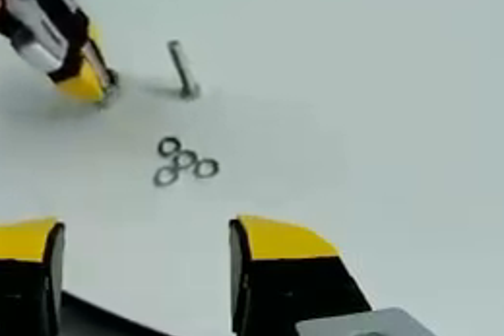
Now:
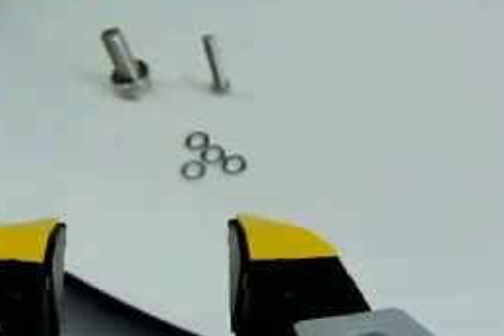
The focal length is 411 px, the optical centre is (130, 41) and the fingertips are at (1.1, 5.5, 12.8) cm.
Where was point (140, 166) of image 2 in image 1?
[113, 173]
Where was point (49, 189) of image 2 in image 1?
[27, 201]
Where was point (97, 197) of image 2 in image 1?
[74, 207]
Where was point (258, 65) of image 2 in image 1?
[227, 67]
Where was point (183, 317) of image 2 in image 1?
[171, 325]
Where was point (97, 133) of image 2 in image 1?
[70, 143]
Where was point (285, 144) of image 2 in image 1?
[257, 145]
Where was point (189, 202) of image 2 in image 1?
[164, 209]
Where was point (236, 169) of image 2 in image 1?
[208, 173]
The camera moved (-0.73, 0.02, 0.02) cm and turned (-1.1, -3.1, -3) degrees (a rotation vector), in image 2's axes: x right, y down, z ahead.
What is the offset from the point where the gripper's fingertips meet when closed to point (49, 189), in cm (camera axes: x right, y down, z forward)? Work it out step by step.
Match in image 1: (27, 201)
Lens distortion: too large to triangulate
Estimated depth ≈ 33.0 cm
Right of the camera ≈ -6.9 cm
Down from the camera ≈ 12.6 cm
From the fingertips = (right, down, depth) - fingertips = (-6.9, 12.6, 33.0) - (1.1, 5.5, 12.8) = (-8.0, 7.1, 20.2) cm
If I closed now, would that point be between the fingertips? no
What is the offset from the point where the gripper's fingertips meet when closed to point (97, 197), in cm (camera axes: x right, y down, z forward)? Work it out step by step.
Match in image 1: (74, 207)
Lens distortion: too large to triangulate
Estimated depth ≈ 30.8 cm
Right of the camera ≈ -2.6 cm
Down from the camera ≈ 12.3 cm
From the fingertips = (right, down, depth) - fingertips = (-2.6, 12.3, 30.8) - (1.1, 5.5, 12.8) = (-3.7, 6.8, 18.0) cm
If I closed now, would that point be between the fingertips? no
